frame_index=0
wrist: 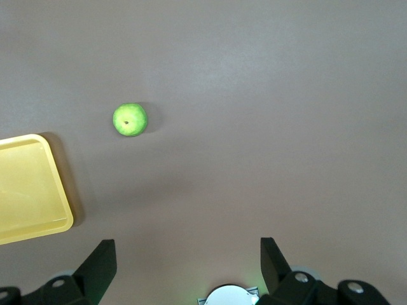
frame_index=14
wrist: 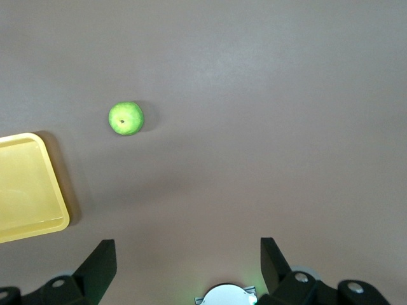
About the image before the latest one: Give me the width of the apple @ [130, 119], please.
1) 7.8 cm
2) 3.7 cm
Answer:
1
